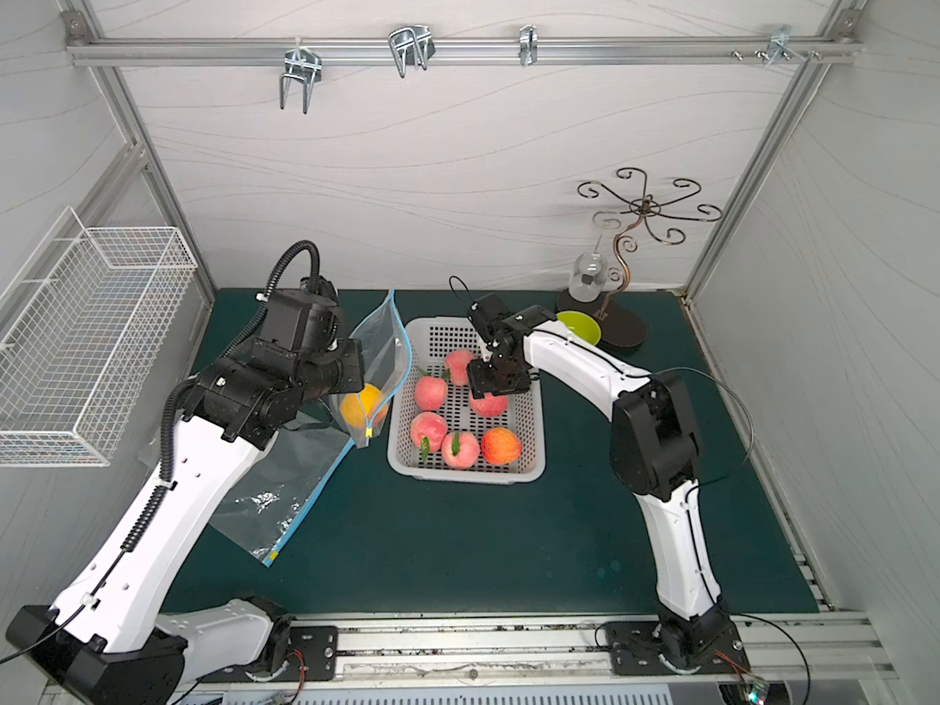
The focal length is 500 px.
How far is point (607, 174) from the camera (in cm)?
102.9
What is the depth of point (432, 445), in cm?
92.0
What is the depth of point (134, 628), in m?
0.390
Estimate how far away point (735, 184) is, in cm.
105.1
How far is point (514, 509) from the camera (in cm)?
90.7
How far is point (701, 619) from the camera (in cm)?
64.5
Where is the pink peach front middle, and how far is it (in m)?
(461, 449), 0.891 m
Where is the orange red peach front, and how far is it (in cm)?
(501, 446), 90.3 cm
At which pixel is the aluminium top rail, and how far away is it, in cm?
(735, 51), 80.1 cm
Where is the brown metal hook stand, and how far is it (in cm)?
(618, 322), 114.9 cm
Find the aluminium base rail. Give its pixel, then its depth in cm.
(509, 645), 76.5 cm
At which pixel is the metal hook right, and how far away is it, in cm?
(779, 44), 78.0 cm
